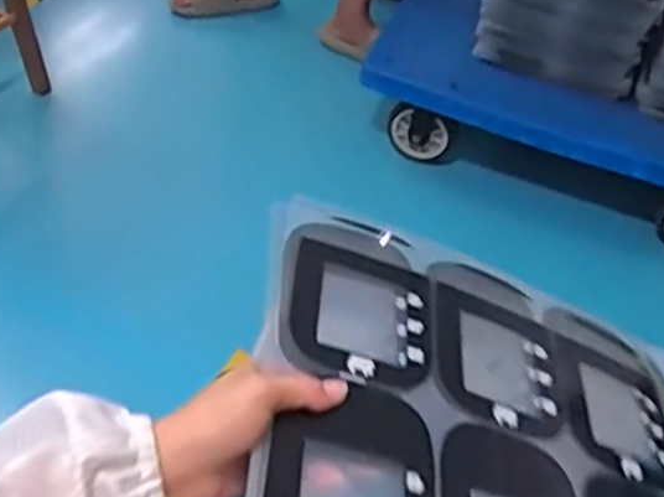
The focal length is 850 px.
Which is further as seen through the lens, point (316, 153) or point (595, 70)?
point (316, 153)

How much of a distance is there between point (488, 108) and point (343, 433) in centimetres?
127.4

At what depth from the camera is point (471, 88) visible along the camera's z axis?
167.4 centimetres

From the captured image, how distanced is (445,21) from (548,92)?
0.263m

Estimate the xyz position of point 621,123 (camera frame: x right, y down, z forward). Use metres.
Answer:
(0.537, -0.235, 1.614)

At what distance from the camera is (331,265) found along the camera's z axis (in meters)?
0.563

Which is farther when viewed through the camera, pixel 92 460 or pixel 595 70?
pixel 595 70

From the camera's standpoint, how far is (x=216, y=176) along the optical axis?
74.41 inches

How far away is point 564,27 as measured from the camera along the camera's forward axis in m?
1.584

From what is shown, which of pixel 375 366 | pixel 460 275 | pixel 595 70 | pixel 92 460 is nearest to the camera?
pixel 92 460

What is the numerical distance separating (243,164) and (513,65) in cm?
62.7

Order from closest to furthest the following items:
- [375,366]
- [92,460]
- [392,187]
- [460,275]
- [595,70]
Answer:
1. [92,460]
2. [375,366]
3. [460,275]
4. [595,70]
5. [392,187]

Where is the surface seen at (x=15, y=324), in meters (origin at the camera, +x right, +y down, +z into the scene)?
(-0.694, 0.166, 1.823)

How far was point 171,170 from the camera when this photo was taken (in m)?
1.889

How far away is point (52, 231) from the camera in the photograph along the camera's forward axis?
1.757 m

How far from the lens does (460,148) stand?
67.95 inches

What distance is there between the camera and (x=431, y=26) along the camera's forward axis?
5.745 ft

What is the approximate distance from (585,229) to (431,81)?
440 millimetres

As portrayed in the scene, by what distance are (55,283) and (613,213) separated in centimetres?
116.4

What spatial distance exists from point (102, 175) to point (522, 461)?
143.1 centimetres

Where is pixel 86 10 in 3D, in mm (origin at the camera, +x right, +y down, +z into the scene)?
(-704, -682, 2353)

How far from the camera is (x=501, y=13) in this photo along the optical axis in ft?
5.294
